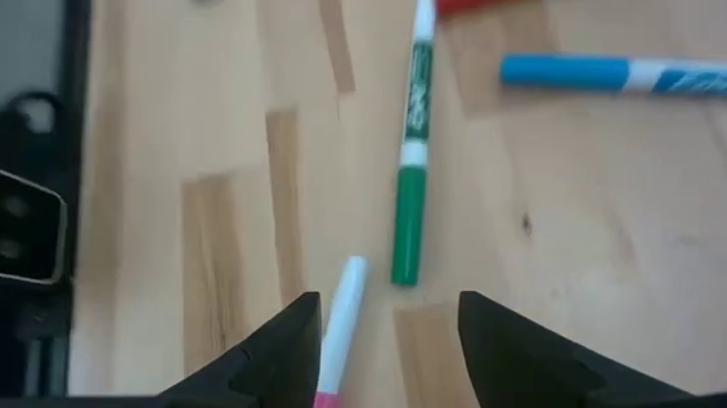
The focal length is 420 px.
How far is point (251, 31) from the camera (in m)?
0.213
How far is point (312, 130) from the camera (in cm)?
18.9
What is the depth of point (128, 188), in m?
0.198
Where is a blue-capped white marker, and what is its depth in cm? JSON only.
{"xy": [570, 71], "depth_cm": 16.4}
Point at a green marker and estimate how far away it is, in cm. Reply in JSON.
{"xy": [418, 103], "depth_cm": 17.3}
